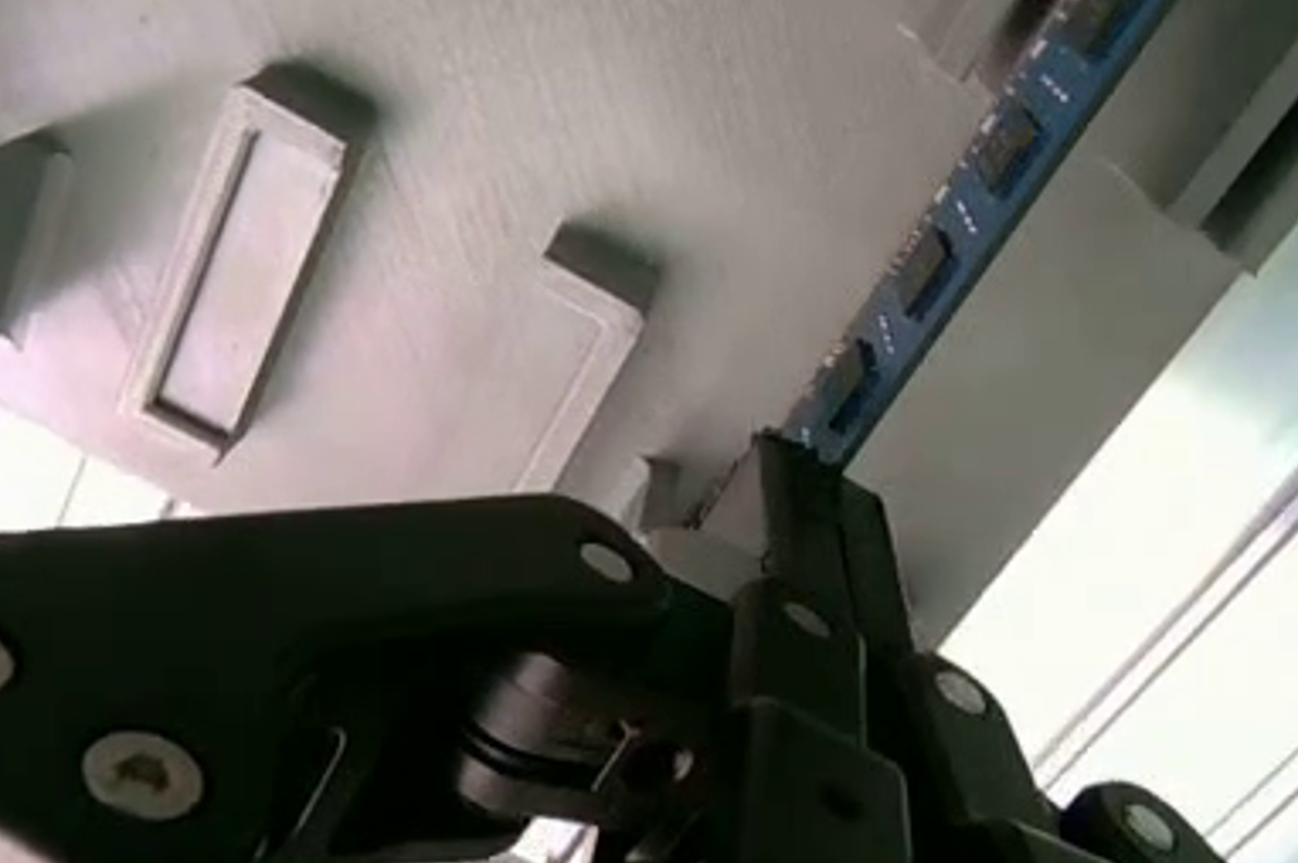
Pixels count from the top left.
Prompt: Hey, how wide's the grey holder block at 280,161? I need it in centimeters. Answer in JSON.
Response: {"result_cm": 1.8}

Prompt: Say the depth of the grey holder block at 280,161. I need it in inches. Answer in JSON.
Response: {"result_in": 7.3}

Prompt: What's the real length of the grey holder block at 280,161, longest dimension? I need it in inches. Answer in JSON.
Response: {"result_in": 2.3}

